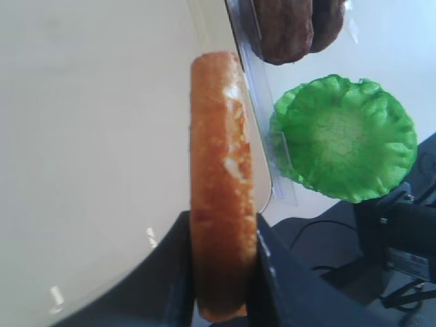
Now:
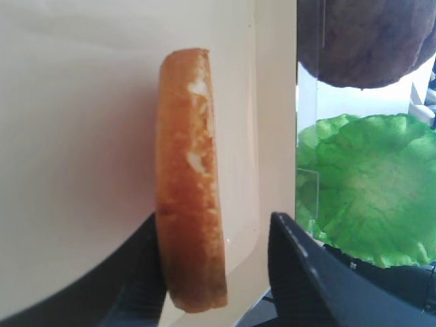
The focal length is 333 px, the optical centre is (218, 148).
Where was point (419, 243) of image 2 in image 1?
[376, 177]
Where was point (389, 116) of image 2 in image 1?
[324, 78]
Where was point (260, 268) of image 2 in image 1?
hidden
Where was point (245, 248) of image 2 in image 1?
hidden
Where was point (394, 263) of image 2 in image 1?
[363, 198]
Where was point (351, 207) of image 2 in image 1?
[322, 156]
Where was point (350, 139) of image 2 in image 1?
[305, 102]
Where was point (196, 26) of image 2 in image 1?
[157, 47]
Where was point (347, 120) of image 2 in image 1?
[301, 88]
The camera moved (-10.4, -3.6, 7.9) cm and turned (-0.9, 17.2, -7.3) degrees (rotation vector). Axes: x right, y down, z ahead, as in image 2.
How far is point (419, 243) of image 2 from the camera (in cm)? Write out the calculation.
Match in image 1: (376, 177)
Lens distortion: small
Without the rotation = (376, 177) rotated by (0.9, -17.2, 7.3) degrees = (262, 182)
Shift in x = 262 - 419 = -157 px
Pixels from centre = 262 - 218 = 44 px
Depth = (focal length * move right - pixels from centre * move ahead) / shift = (333 * (-10.4) - 44 * 7.9) / (-157) = (-3463.2 - 347.6) / (-157) = -3810.8 / (-157) = 24.3 cm
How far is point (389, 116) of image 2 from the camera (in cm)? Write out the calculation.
Match in image 1: (324, 78)
Lens distortion: small
Without the rotation = (324, 78) rotated by (0.9, -17.2, 7.3) degrees = (229, 83)
Shift in x = 229 - 389 = -160 px
Pixels from centre = 229 - 218 = 11 px
Depth = (focal length * move right - pixels from centre * move ahead) / shift = (333 * (-10.4) - 11 * 7.9) / (-160) = (-3463.2 - 86.9) / (-160) = -3550.1 / (-160) = 22.2 cm
